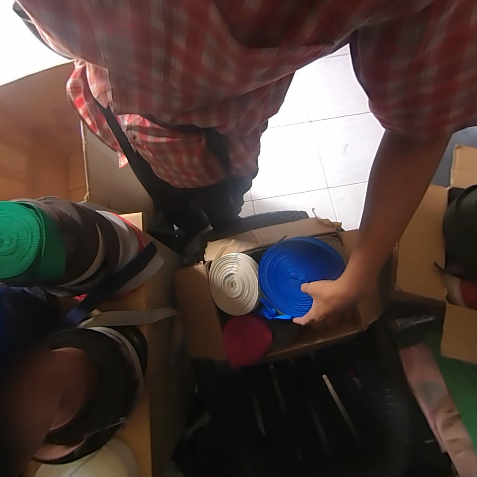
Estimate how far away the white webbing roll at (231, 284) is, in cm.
65.7
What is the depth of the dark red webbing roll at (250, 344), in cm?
65.7
